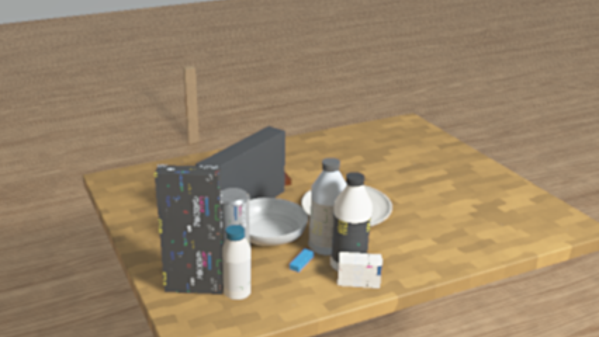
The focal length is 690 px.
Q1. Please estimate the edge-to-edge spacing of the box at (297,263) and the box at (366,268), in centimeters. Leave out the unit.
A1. 6.0

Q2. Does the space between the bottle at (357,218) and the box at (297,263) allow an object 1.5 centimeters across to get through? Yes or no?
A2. yes

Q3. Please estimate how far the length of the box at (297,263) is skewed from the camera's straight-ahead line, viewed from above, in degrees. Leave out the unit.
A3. 27

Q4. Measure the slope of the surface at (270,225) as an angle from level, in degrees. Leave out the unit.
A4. 2

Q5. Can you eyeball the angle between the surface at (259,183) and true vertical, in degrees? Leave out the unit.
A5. 0

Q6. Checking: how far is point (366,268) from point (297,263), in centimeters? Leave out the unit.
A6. 12.1

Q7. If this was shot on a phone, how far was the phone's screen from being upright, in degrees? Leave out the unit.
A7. 27

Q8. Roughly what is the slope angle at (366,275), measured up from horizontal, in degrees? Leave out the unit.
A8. 90

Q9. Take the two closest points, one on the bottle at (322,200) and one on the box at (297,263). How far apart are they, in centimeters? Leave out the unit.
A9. 1.7

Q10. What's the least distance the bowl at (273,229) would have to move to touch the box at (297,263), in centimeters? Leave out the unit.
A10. 2.5

